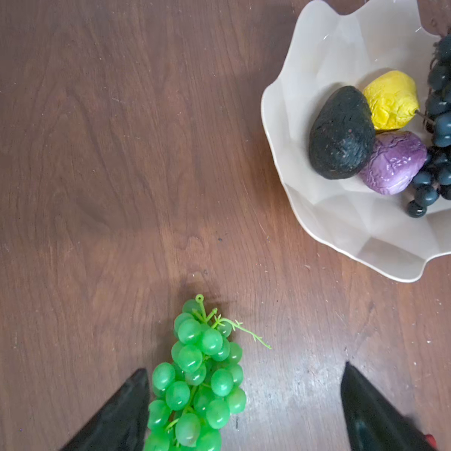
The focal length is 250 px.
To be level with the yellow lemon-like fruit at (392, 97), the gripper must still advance 21.0 cm.
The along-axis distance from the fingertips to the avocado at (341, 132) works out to 18.0 cm.
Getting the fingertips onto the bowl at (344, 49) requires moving 10.5 cm to the right, 13.0 cm up and 25.2 cm forward.
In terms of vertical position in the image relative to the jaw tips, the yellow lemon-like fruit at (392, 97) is further up.
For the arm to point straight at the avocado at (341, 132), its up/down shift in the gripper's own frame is 6.2 cm up.
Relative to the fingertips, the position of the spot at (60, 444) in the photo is lower.
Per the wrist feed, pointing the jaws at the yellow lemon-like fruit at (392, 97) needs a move up.
